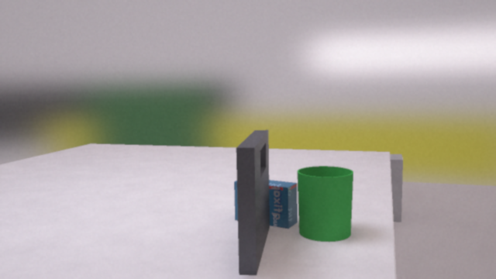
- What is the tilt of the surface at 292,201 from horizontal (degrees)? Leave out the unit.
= 90
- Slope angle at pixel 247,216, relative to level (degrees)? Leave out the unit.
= 90
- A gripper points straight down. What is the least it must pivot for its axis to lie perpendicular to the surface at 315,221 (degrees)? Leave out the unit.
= 88
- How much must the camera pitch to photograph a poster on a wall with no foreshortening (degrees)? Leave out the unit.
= 8
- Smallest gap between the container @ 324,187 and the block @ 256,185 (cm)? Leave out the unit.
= 4.7
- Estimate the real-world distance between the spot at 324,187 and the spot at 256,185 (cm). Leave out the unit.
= 14.1
